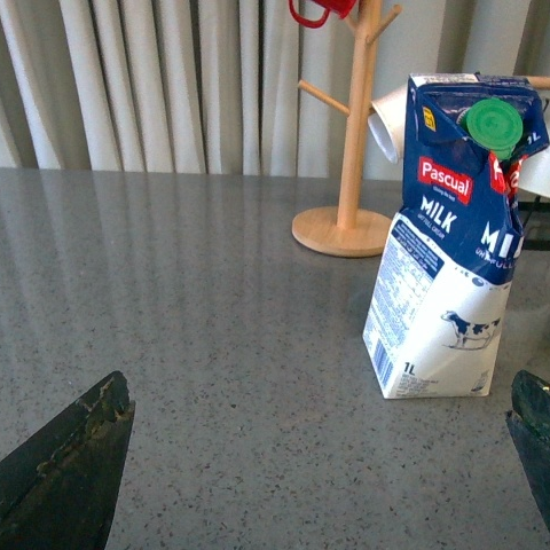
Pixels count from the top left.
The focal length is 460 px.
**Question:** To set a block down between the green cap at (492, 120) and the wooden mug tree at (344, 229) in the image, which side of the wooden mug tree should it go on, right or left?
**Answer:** right

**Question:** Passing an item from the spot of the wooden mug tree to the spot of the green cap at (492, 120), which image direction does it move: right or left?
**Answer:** right

